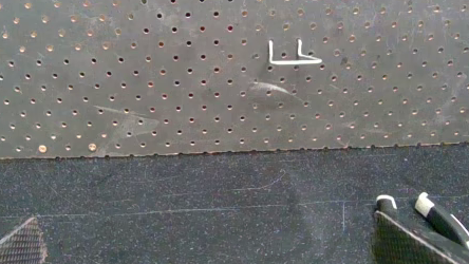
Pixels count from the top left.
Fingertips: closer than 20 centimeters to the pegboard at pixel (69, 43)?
no
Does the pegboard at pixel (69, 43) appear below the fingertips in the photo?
no
